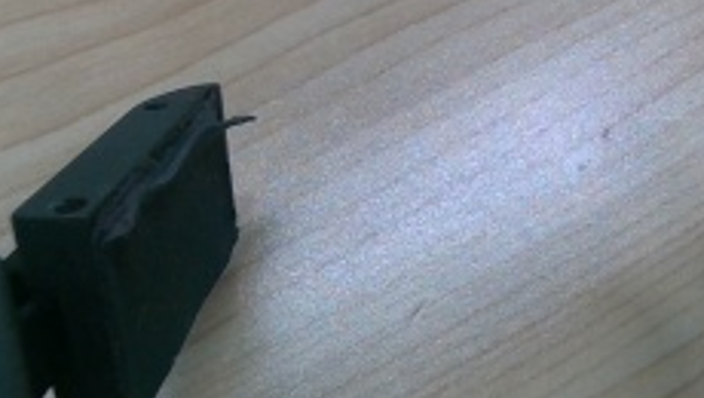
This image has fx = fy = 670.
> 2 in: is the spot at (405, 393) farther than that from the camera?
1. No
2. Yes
2
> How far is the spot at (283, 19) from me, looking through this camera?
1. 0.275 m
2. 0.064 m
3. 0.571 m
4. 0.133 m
4
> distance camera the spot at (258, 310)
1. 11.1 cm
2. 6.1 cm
1
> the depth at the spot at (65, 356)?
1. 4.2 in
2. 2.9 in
2
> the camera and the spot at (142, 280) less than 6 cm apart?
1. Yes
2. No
2
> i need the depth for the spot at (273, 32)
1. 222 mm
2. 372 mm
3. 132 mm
3
